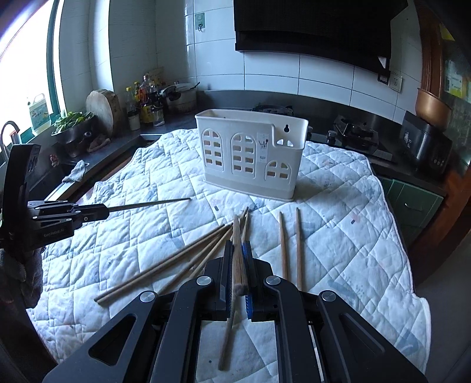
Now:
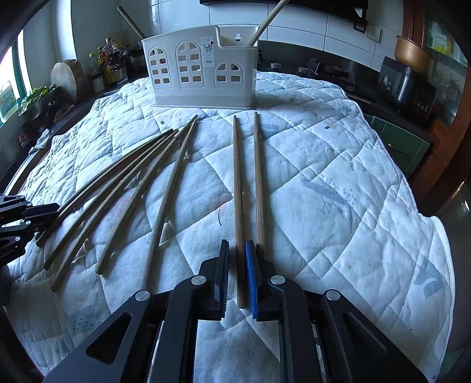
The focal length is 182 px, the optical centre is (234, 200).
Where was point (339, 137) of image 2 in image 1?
[361, 232]
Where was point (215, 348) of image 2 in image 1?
out of view
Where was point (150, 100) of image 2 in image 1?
[197, 169]
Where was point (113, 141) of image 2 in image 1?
[170, 219]
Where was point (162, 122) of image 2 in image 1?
[216, 208]
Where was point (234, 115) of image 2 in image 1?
[279, 209]
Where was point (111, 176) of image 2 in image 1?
[178, 262]
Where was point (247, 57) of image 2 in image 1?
[296, 157]
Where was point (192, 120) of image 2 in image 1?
[245, 213]
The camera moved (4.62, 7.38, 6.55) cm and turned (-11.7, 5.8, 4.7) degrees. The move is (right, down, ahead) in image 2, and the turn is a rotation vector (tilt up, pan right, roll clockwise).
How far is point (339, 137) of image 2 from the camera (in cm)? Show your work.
Same point in image 1: (361, 232)
Lens distortion: too large to triangulate
Depth: about 22.3 cm
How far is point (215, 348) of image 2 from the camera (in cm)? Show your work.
Same point in image 1: out of view, so can't triangulate
Depth: about 8.4 cm
